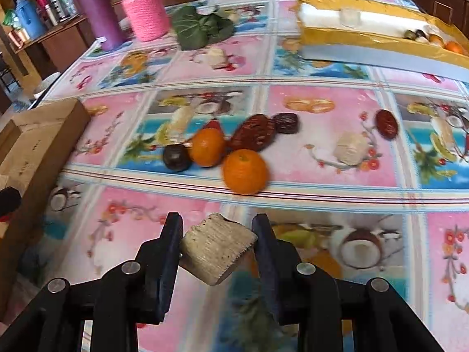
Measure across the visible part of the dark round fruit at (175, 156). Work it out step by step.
Real span ≈ 2.6 cm
Endpoints: (171, 144), (181, 171)
Apparent span = √((181 − 171)² + (171 − 144)²) = 29 px
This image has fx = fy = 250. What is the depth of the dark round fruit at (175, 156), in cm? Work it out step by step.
Distance from the camera = focal length × real span ÷ apparent span = 250 × 2.6 ÷ 29 = 22.4 cm
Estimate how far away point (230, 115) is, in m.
0.26
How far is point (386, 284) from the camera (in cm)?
6.1
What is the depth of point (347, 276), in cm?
13.6
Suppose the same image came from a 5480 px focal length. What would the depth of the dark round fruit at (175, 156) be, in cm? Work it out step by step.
Distance from the camera = focal length × real span ÷ apparent span = 5480 × 2.6 ÷ 29 = 491.3 cm
